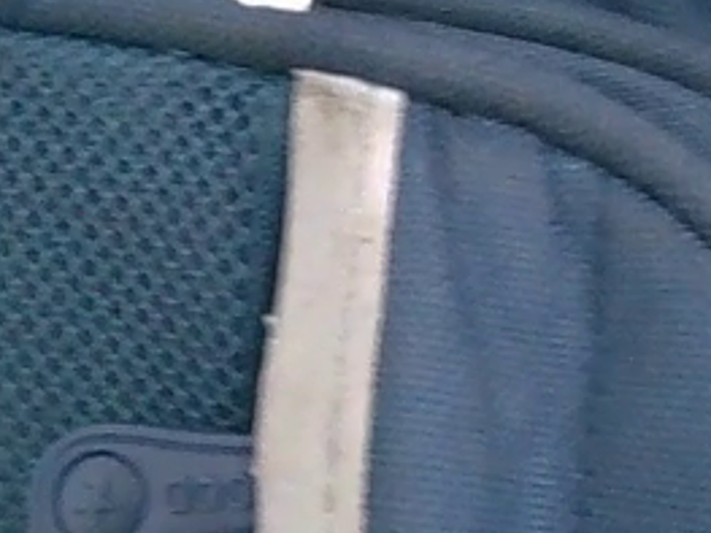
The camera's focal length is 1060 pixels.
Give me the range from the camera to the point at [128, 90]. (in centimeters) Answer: 9.9
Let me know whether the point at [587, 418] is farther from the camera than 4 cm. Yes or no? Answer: yes
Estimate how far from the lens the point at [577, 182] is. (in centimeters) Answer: 8.9
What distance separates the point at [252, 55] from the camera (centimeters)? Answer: 9.7
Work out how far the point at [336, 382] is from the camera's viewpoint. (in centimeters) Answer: 8.7
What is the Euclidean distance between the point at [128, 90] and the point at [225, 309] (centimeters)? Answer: 2.3
